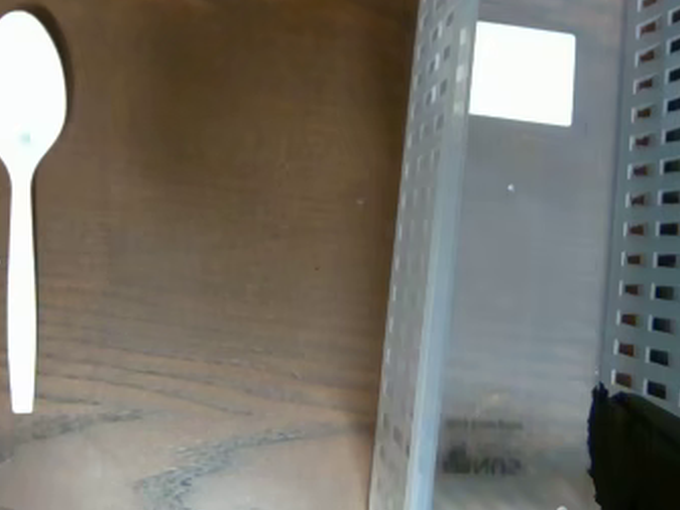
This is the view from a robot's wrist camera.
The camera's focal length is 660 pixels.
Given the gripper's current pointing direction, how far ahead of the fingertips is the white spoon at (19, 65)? 20.9 cm
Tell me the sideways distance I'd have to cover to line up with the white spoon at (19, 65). Left by 11.1 cm
